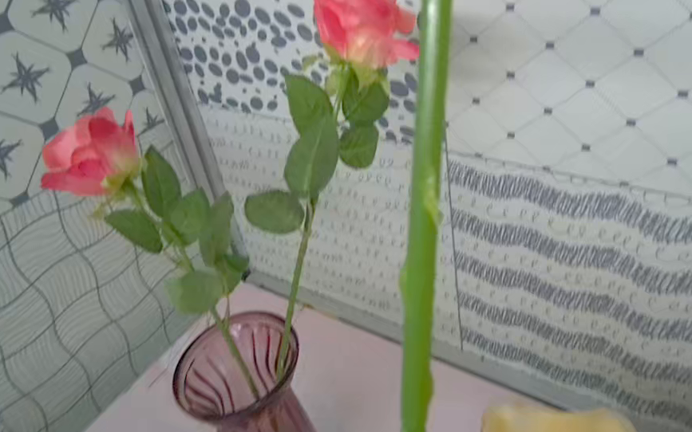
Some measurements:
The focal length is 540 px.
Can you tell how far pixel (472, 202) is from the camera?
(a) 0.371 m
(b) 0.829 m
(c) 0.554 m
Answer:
(c) 0.554 m
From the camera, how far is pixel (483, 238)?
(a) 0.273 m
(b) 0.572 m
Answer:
(b) 0.572 m
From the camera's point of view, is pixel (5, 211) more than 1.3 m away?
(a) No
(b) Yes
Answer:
(a) No
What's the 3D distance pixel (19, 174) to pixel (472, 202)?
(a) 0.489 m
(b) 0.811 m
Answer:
(a) 0.489 m
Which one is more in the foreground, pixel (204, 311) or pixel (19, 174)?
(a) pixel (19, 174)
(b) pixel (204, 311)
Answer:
(b) pixel (204, 311)
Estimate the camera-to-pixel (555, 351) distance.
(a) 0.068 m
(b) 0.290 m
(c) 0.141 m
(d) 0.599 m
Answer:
(d) 0.599 m
